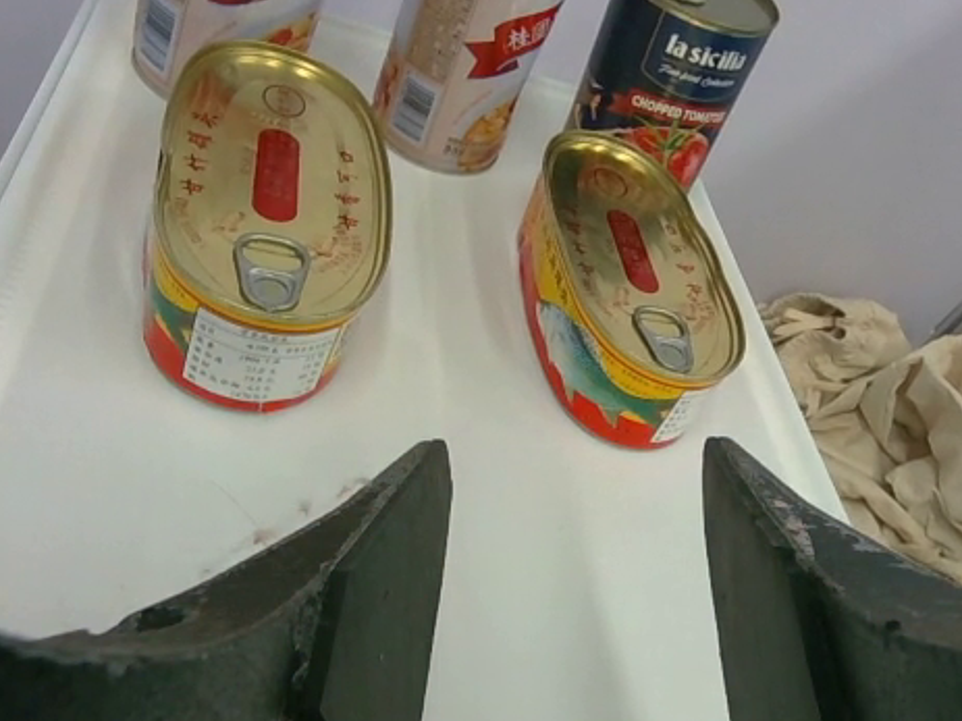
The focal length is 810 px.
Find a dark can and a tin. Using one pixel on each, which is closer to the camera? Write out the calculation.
Dark can: pixel (686, 25), depth ≈ 33.8 cm
Tin: pixel (266, 250), depth ≈ 23.8 cm
Compare the depths: 23.8 < 33.8
Answer: tin
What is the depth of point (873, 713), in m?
0.061
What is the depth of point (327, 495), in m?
0.235
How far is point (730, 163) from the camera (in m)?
0.718
